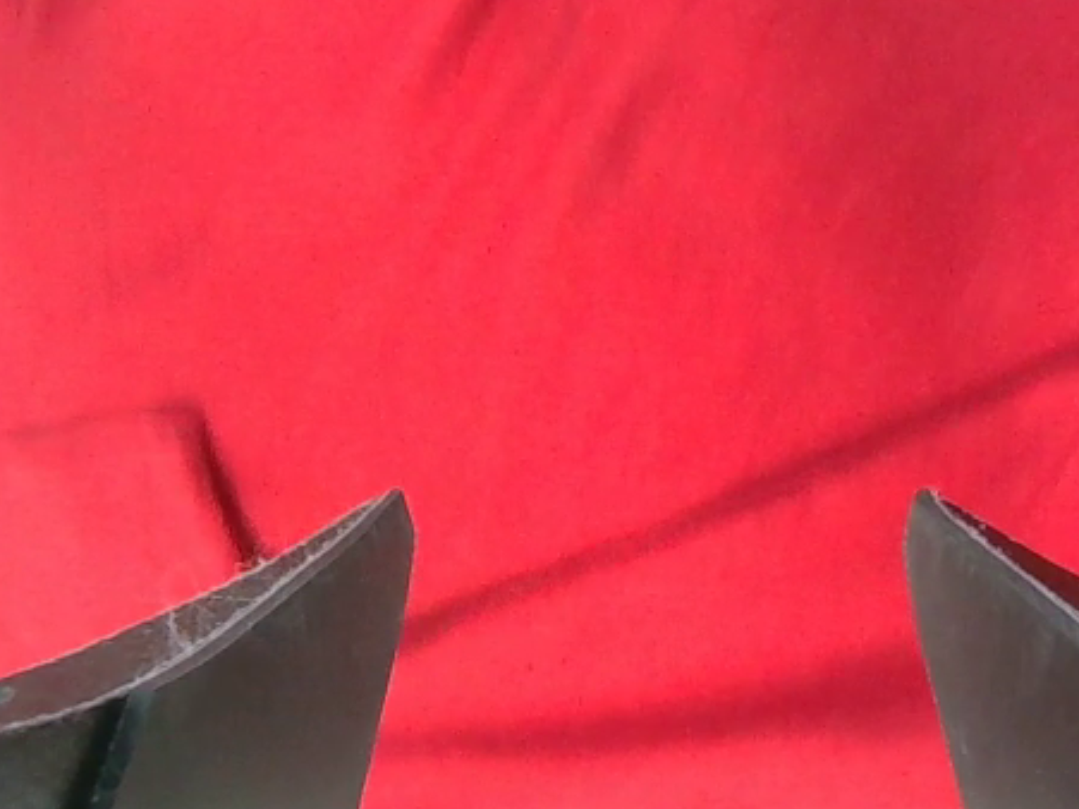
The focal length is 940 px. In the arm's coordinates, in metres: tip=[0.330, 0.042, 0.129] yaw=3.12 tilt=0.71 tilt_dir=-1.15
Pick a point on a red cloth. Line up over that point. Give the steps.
Red cloth: pixel (659, 192)
Where the gripper would land: (803, 376)
Offset right in the picture ≈ -0.039 m
Offset up in the picture ≈ 0.047 m
Picture right, in the arm's axes = (cos(yaw), sin(yaw)) = (cos(3.12), sin(3.12)) = (-1.000, 0.022)
Picture up, in the arm's axes = (-sin(yaw), cos(yaw)) = (-0.022, -1.000)
Move = offset right * picture right + offset up * picture up = -0.039 * (-1.000, 0.022) + 0.047 * (-0.022, -1.000) = (0.038, -0.048) m
New position = tip + move = (0.330, 0.042) + (0.038, -0.048) = (0.368, -0.006) m
Length of the move = sqrt(0.038^2 + (-0.048)^2) = 0.061 m
Lined up before moving (within 0.02 m)? 0.061 >= 0.02, so no
